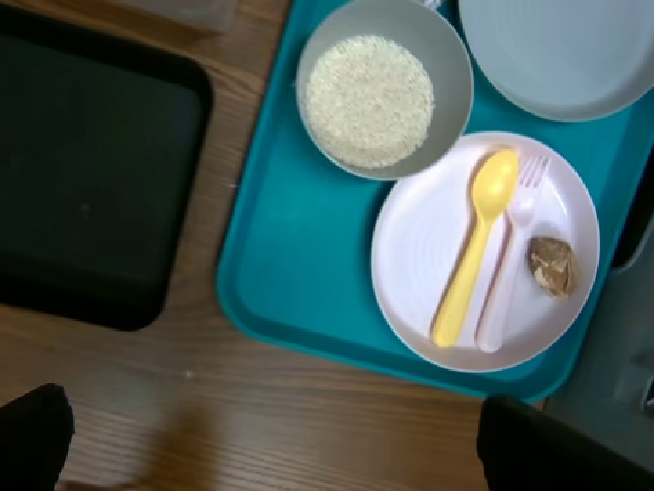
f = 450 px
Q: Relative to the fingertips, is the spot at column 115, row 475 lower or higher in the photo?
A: Lower.
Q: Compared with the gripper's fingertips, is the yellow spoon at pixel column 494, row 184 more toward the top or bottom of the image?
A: Top.
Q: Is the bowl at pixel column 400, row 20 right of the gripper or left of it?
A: Right.
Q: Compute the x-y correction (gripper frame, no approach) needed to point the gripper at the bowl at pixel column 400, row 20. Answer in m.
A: Right by 0.085 m / up by 0.079 m.
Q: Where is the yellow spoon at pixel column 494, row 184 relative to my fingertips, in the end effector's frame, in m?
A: Right by 0.167 m / down by 0.034 m / forward by 0.260 m.
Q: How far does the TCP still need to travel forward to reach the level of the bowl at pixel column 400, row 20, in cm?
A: 27.3 cm.
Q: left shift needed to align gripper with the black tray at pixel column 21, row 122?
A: Yes.
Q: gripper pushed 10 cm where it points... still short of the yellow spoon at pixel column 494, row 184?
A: Yes.
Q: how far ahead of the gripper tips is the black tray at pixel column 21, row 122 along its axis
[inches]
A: 10.0 in.
